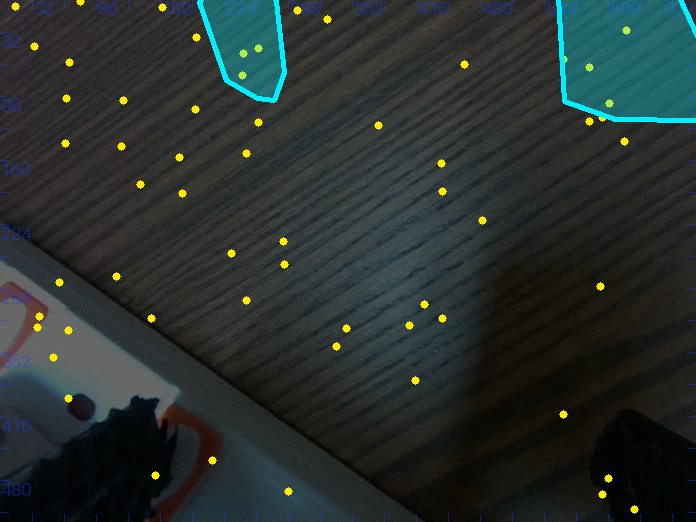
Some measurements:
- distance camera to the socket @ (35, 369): 4.3 in
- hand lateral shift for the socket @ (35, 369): 3.3 in to the left
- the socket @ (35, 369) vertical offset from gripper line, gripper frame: 0.1 in up
